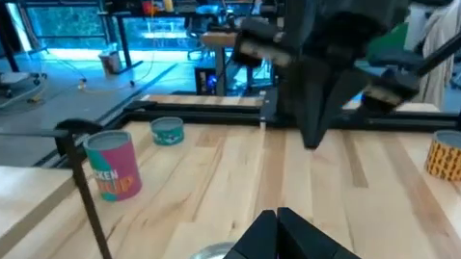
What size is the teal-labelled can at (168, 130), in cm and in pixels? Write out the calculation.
Real span ≈ 6.0 cm
Edges: (151, 130), (183, 130)
Apparent span = 183 − 151 = 32 px
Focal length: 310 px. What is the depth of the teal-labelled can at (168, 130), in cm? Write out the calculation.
Distance = focal length × real span / apparent span = 310 × 6.0 / 32 = 58.1 cm
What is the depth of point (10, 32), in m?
3.909
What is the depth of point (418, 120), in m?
0.663
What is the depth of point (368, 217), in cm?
41.8
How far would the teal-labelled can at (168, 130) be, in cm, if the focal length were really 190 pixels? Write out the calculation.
Distance = focal length × real span / apparent span = 190 × 6.0 / 32 = 35.6 cm
